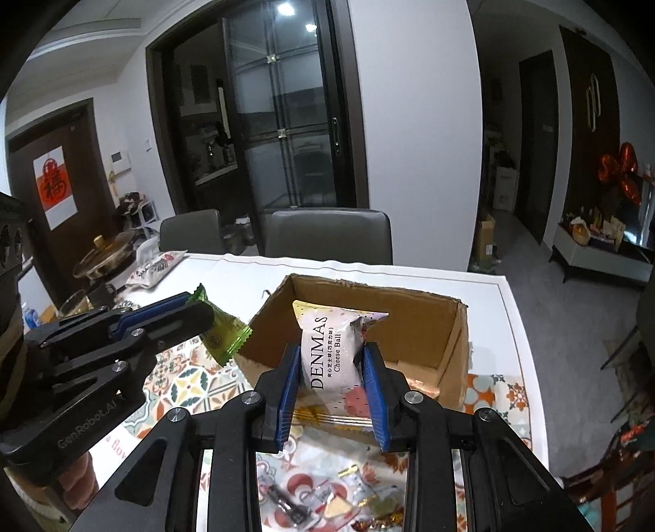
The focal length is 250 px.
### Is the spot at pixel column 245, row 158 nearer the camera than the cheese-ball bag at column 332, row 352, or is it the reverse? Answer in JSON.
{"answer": "cheese-ball bag at column 332, row 352"}

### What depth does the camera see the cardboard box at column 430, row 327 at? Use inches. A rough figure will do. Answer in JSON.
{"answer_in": 12}

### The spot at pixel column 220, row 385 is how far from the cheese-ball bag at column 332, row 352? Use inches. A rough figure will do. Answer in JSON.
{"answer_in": 14}

